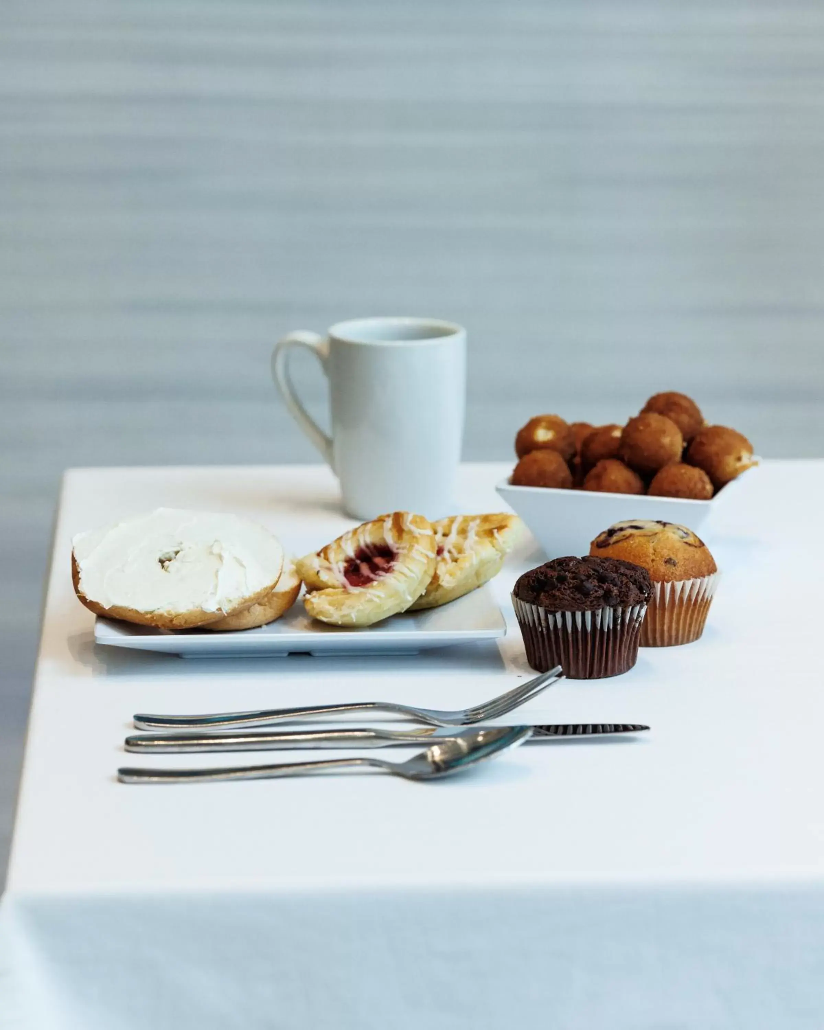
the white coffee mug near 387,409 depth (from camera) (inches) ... 43.1
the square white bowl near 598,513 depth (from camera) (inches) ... 38.7
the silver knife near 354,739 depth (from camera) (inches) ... 29.8
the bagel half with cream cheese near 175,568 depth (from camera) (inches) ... 34.0
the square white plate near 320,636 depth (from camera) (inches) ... 32.9
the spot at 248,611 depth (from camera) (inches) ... 33.8
